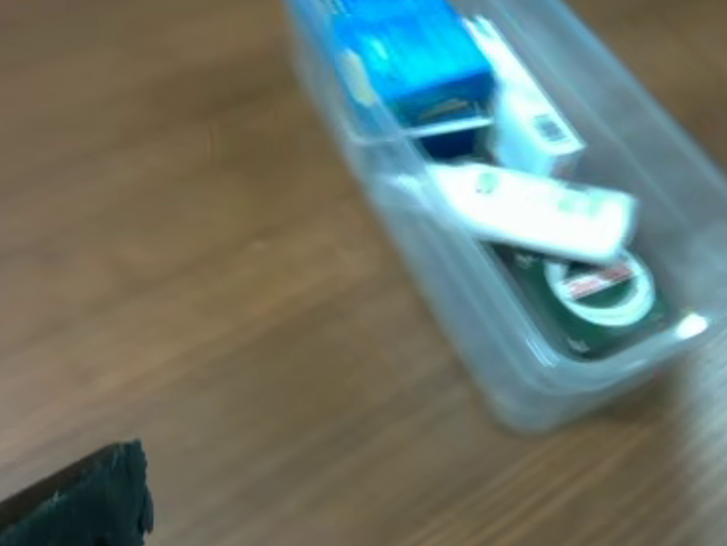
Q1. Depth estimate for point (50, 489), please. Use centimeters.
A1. 8.4

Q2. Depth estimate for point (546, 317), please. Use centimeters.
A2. 34.2

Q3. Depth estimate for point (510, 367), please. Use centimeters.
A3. 33.4

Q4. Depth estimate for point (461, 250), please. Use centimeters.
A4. 27.3

